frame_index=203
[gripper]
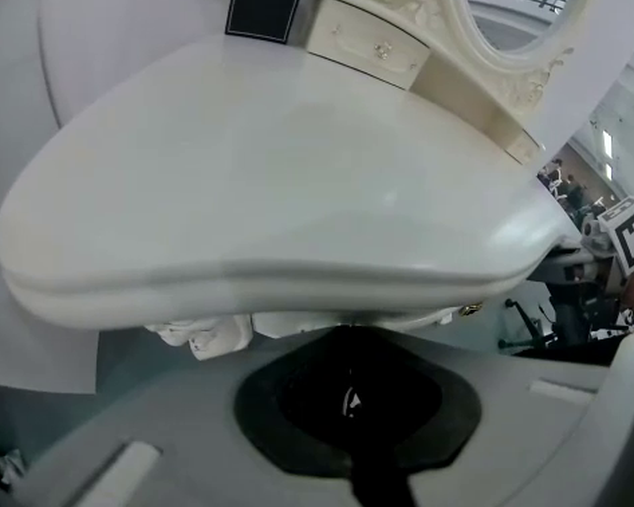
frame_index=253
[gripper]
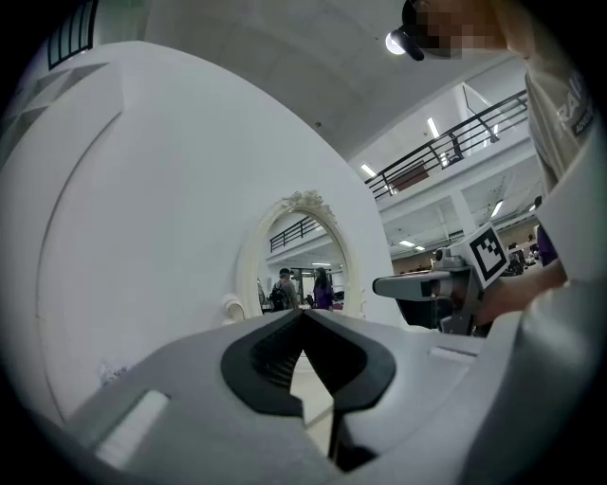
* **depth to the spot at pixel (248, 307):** 0.387 meters
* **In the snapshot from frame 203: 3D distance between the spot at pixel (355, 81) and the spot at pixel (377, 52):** 0.067 meters
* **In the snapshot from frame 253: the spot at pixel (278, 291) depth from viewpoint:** 0.511 meters
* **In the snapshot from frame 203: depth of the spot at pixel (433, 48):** 0.182 meters
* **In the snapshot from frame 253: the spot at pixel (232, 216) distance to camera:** 0.474 meters
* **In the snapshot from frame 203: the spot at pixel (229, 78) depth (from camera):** 0.128 meters
